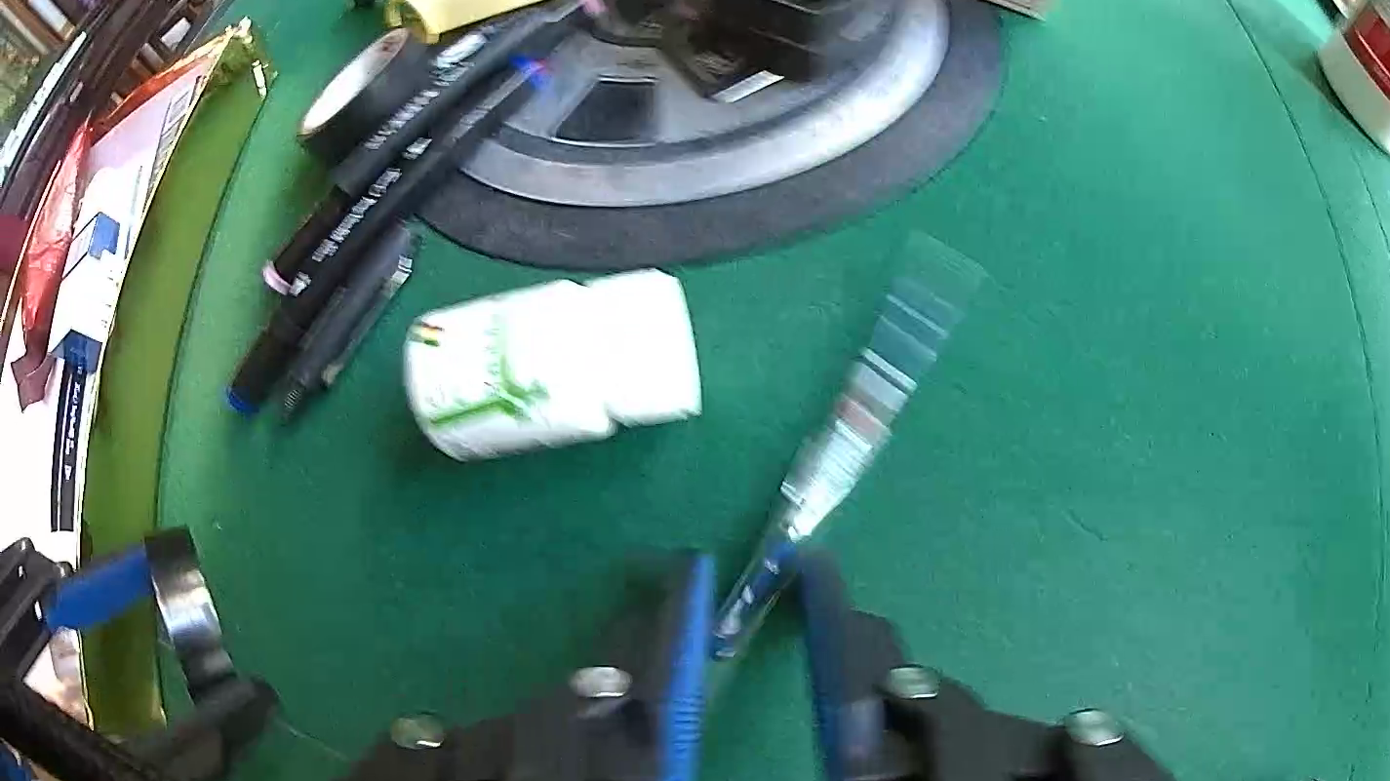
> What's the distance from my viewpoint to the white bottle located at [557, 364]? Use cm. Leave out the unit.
11.2
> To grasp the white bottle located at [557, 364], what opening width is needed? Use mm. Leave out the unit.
34
